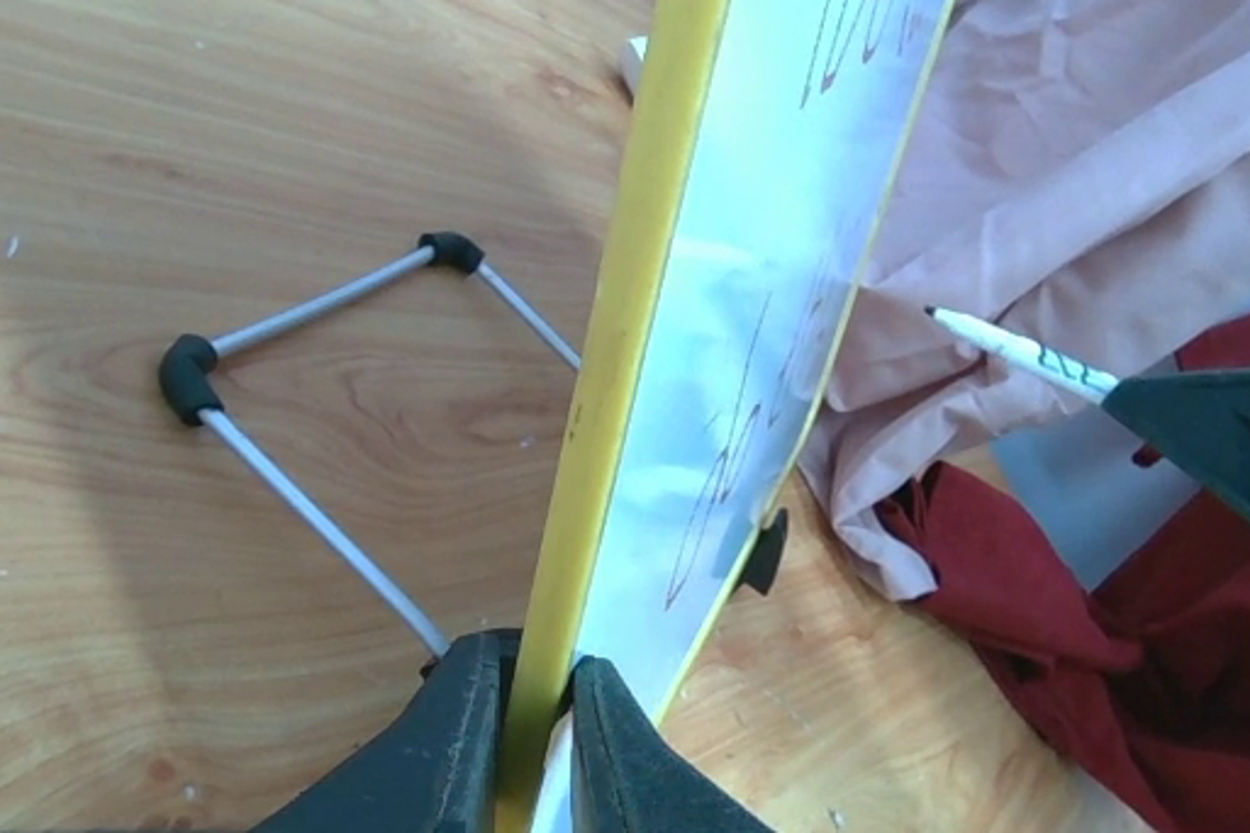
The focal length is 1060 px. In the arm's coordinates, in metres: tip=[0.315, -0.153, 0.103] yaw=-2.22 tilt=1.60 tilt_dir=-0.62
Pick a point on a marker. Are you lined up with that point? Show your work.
Marker: pixel (997, 342)
Where the gripper would land if it went straight down: (534, 672)
Error right in the image ≈ 0.178 m
Error up in the image ≈ 0.208 m
Image right, in the arm's axes = (cos(yaw), sin(yaw)) = (cos(-2.22), sin(-2.22)) = (-0.605, -0.797)
Image up, in the arm's axes = (-sin(yaw), cos(yaw)) = (0.797, -0.605)
Move = error right × image right + error up × image up = 0.178 × (-0.605, -0.797) + 0.208 × (0.797, -0.605) = (0.058, -0.268) m
New position = tip + move = (0.315, -0.153) + (0.058, -0.268) = (0.373, -0.421) m
Distance to move = √(0.058² + (-0.268)²) = 0.274 m
Lined up (within 0.02 m)? 0.274 ≥ 0.02, so no
